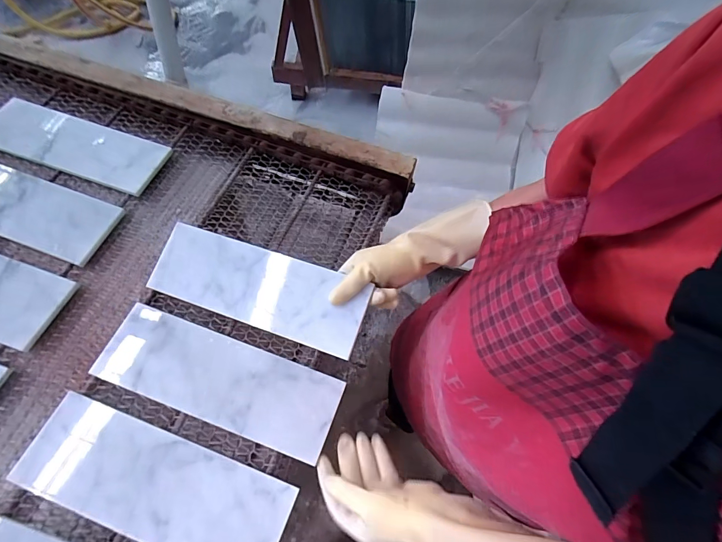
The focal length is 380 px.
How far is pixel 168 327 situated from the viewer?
529 millimetres

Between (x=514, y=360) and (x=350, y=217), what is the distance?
45.3 centimetres

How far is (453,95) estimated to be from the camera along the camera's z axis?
159.6 cm

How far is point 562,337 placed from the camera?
205 mm

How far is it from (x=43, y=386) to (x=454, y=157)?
153.6 cm

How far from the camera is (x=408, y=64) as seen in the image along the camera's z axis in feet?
5.099

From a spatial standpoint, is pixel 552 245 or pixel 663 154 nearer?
pixel 663 154

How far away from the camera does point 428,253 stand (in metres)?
0.490

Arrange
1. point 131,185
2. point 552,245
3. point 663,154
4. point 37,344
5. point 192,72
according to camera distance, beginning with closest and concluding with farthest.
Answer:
point 663,154, point 552,245, point 37,344, point 131,185, point 192,72

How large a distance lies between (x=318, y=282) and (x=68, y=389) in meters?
0.355

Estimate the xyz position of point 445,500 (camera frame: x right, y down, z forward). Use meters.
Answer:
(0.082, 0.224, 0.375)

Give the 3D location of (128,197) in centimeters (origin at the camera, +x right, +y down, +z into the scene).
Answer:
(-38.5, -12.2, 63.7)

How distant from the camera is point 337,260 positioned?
0.616m

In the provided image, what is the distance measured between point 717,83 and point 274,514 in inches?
20.23

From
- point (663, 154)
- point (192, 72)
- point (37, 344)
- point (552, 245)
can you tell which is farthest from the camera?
point (192, 72)

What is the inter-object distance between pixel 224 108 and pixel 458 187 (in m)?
1.079

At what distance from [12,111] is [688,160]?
0.975 m

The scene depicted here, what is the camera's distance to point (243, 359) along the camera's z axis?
1.670 feet

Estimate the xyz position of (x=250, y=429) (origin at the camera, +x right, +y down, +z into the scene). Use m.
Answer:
(-0.135, 0.195, 0.471)

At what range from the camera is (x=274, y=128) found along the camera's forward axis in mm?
736

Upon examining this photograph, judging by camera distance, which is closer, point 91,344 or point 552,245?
point 552,245

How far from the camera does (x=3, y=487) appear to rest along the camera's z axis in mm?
446

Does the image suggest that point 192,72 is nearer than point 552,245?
No
